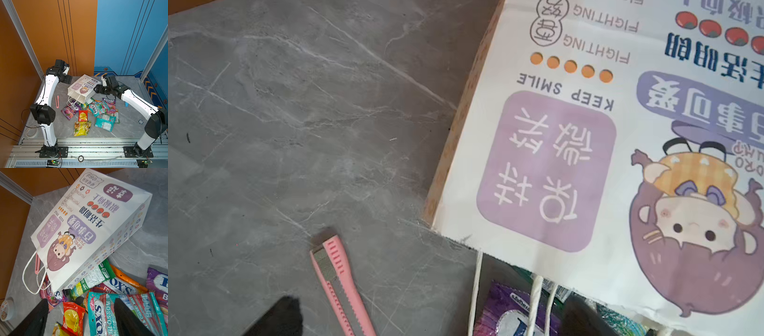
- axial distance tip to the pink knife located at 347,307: 16.1 centimetres
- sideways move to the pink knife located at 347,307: left by 8.5 centimetres
